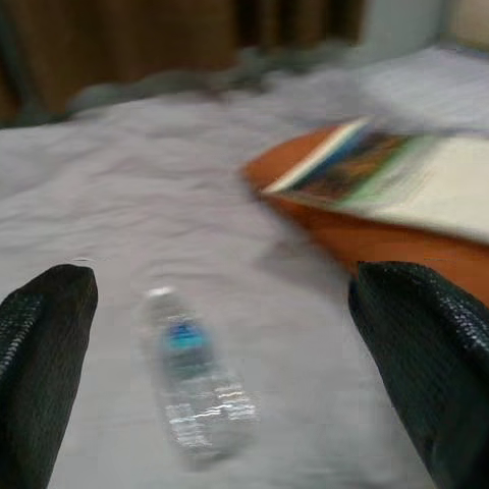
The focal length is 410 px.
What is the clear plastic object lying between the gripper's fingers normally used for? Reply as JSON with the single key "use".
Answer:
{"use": "holding drinks such as water"}
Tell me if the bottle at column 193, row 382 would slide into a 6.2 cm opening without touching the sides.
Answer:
No
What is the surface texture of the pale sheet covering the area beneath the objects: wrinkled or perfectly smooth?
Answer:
Wrinkled
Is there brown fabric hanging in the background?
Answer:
Yes, at the top
